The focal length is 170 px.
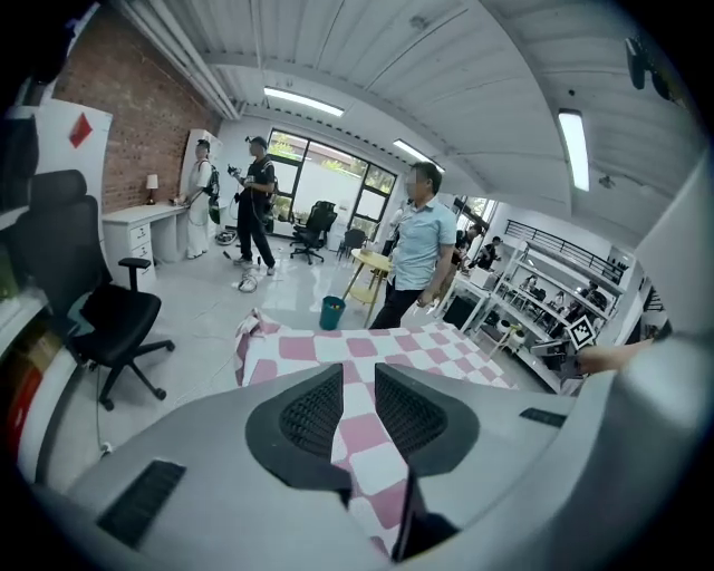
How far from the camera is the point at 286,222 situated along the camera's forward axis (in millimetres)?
4316

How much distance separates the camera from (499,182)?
9.583 ft

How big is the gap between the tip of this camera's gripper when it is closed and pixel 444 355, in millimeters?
588

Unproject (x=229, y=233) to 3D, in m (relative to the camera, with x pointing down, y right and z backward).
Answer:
(-1.088, -2.737, -2.991)

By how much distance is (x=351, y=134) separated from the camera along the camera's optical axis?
11.708 feet

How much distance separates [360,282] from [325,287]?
0.846 m

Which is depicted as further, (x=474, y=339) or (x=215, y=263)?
(x=474, y=339)

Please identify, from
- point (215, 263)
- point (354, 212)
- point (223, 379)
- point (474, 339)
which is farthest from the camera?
point (354, 212)

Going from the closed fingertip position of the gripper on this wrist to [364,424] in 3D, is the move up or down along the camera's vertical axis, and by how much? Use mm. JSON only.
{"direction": "down", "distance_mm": 223}

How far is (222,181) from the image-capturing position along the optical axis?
10.089ft

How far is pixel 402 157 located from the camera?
4.151 meters

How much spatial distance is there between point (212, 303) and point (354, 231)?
9.629ft

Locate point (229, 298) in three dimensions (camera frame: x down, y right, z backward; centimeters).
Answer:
(14.7, -144.5, -162.0)

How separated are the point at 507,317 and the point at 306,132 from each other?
642.5 cm

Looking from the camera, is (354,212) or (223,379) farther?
(354,212)

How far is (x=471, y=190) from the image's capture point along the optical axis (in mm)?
3852

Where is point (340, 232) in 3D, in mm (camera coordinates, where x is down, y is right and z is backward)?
(-1473, -514, -4606)

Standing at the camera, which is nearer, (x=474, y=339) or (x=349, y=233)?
(x=474, y=339)

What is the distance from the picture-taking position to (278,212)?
168.84 inches

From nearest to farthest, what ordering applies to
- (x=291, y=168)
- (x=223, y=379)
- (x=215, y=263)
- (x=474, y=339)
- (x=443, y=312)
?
(x=223, y=379) → (x=215, y=263) → (x=474, y=339) → (x=443, y=312) → (x=291, y=168)

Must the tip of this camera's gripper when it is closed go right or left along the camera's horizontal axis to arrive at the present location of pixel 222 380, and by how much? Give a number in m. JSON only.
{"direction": "left", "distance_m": 0.955}

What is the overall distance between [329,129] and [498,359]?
242.24 inches

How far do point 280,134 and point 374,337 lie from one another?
537.0cm

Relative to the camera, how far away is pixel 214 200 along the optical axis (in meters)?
1.928

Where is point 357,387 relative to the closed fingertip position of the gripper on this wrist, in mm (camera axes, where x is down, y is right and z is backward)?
(183, -12, -247)

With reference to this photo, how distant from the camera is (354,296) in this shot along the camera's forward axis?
1963 millimetres

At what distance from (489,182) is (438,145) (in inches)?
70.81
